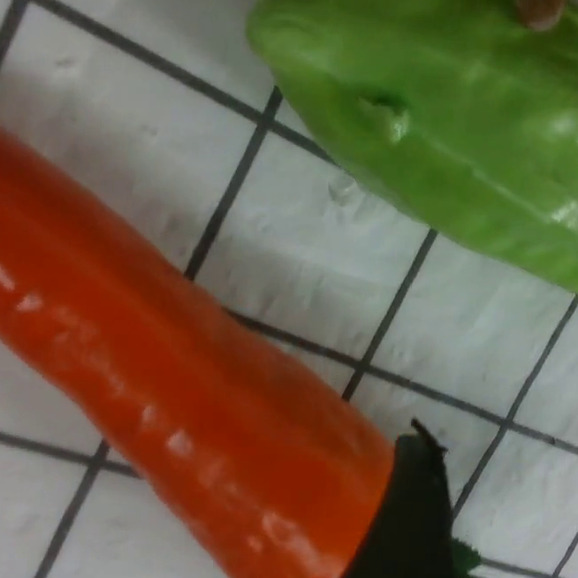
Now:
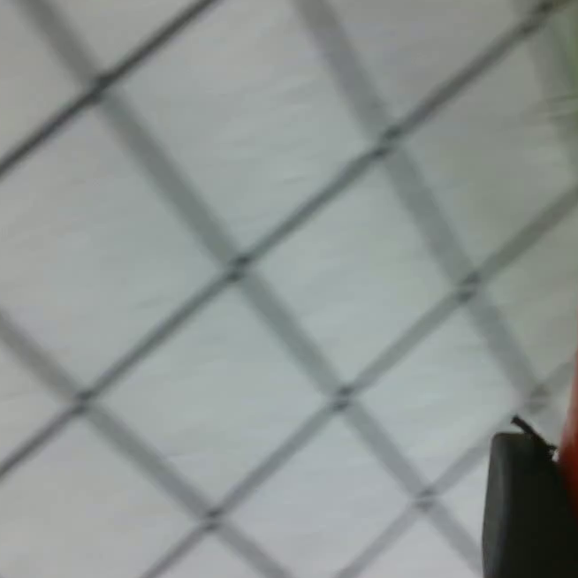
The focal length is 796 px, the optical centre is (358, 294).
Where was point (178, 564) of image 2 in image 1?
out of view
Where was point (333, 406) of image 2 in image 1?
hidden
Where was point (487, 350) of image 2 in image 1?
hidden
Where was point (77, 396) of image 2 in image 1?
out of view
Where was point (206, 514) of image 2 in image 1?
out of view
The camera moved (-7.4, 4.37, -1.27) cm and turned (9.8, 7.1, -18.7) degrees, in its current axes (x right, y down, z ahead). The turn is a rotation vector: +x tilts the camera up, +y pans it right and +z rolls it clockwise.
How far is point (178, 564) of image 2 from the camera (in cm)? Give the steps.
Same point in image 1: out of view, so can't triangulate
Estimated depth: about 18.3 cm
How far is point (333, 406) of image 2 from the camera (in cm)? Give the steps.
Same point in image 1: hidden, so can't triangulate
Estimated depth: about 18.3 cm
